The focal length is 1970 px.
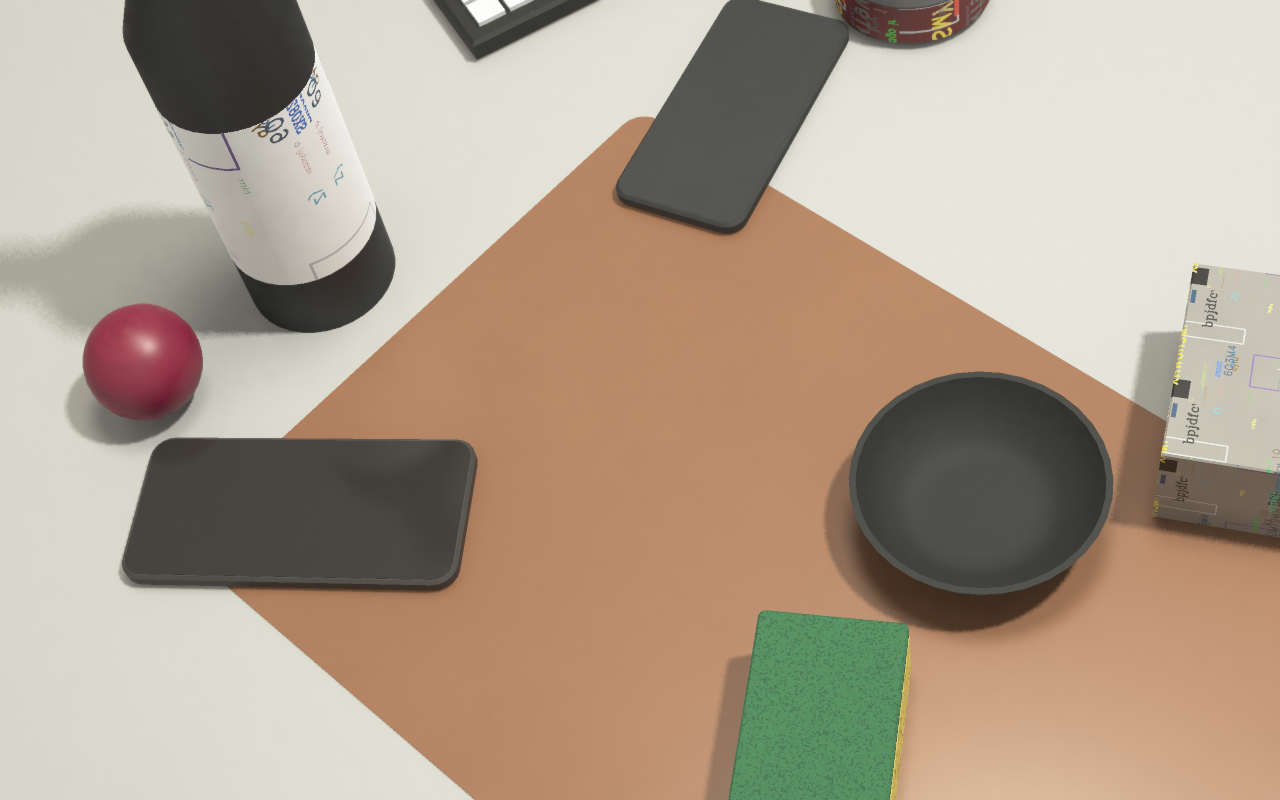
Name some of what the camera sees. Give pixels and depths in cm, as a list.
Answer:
- ball (142,362): 93.0 cm
- bowl (981,483): 88.2 cm

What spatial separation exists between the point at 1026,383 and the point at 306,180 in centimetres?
33.9

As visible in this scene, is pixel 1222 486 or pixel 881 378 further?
pixel 881 378

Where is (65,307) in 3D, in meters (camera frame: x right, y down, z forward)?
(-0.297, -0.048, 1.021)

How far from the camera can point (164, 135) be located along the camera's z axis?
108.1 cm

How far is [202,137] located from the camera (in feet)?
2.85

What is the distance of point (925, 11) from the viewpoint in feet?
3.33

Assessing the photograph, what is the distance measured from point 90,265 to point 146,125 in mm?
97

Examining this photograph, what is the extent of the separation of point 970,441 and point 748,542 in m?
0.11

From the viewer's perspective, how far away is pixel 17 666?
904 mm

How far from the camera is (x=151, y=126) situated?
3.562 feet

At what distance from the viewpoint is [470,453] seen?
92.4 cm

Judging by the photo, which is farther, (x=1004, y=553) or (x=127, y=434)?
(x=127, y=434)

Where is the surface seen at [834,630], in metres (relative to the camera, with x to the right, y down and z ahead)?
(0.080, 0.095, 0.813)

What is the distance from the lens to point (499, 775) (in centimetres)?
84.0

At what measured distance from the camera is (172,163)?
1.07m

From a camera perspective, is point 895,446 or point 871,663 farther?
point 895,446

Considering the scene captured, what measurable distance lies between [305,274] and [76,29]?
0.29 m
